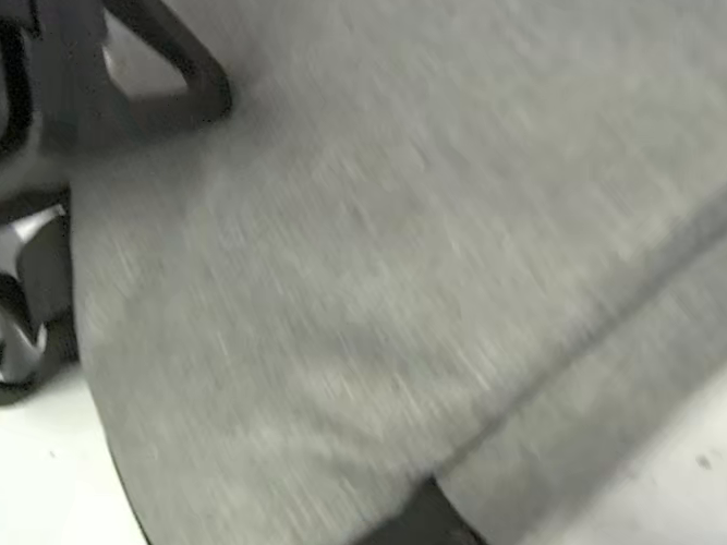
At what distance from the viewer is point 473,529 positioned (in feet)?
0.498

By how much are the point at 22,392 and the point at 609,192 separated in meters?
0.196

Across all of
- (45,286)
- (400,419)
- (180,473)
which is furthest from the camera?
(45,286)

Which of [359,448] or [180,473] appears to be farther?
[180,473]

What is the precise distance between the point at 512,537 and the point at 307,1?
0.125 m

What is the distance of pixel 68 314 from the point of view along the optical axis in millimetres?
217

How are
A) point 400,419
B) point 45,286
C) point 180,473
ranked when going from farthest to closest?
point 45,286
point 180,473
point 400,419

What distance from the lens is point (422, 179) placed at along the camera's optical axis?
15.3cm

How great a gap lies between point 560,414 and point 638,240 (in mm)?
35

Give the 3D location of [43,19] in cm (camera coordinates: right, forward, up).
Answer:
(-6.1, 13.8, 4.5)

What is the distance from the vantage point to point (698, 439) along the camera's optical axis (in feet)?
0.506

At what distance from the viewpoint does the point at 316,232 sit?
0.162 meters

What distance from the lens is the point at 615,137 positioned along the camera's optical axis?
139 mm

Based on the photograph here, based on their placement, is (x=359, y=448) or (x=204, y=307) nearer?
(x=359, y=448)

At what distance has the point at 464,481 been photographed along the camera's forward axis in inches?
5.86

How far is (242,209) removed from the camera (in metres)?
0.175

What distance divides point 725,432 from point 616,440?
0.90 inches

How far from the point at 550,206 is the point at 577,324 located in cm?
2.1

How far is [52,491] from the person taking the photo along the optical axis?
0.745 ft

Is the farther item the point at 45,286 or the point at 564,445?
the point at 45,286

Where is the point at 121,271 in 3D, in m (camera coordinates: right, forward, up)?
(-0.065, 0.195, 0.000)

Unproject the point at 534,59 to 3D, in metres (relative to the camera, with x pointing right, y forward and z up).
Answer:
(0.034, 0.148, 0.040)

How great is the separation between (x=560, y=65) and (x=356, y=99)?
0.148 ft
